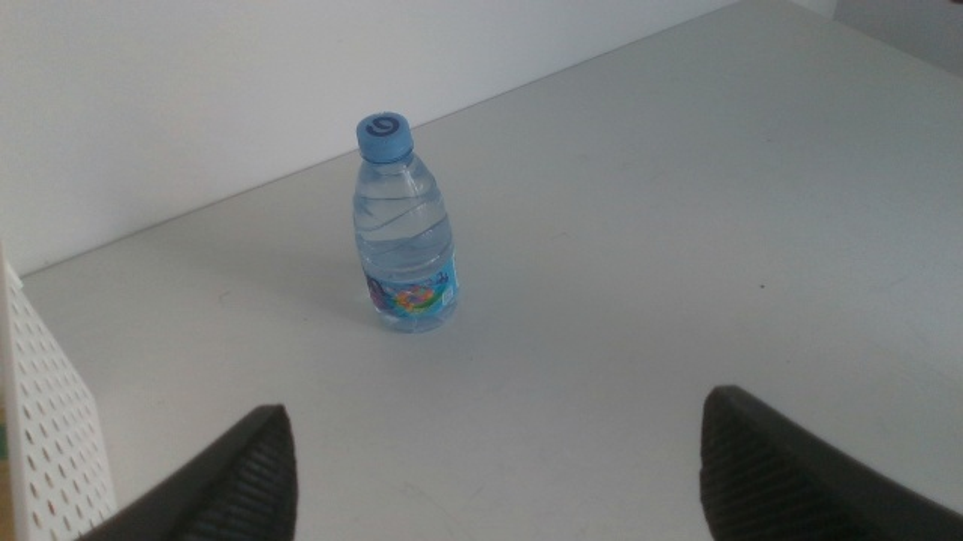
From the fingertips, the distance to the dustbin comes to 370 millimetres.
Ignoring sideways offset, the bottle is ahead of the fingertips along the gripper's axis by 294 millimetres.
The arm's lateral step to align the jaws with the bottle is 49 millimetres left.
